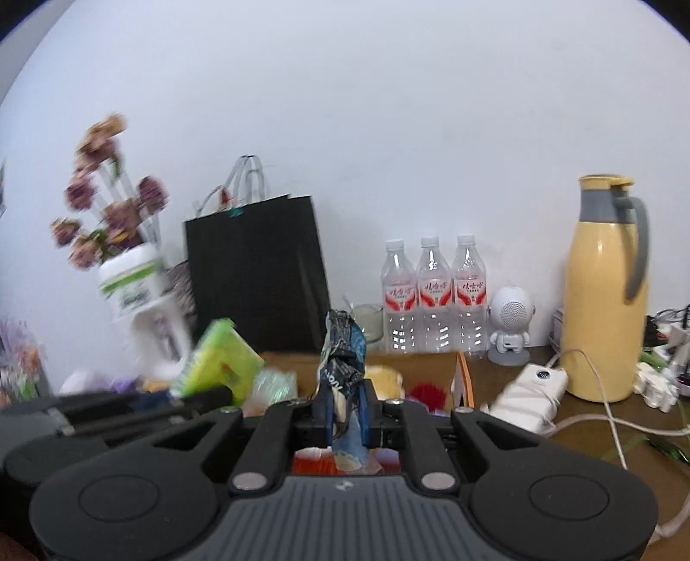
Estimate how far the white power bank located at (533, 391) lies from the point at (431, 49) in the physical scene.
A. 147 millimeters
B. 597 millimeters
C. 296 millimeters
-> B.
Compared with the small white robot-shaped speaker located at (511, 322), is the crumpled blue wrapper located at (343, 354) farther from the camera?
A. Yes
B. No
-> B.
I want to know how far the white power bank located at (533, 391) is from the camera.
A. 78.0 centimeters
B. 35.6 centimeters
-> B.
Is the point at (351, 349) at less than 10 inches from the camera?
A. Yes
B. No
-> A.
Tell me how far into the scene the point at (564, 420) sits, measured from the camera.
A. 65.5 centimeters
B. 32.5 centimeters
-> B.
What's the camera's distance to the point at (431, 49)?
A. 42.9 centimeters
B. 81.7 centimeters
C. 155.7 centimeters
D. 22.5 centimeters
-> A.
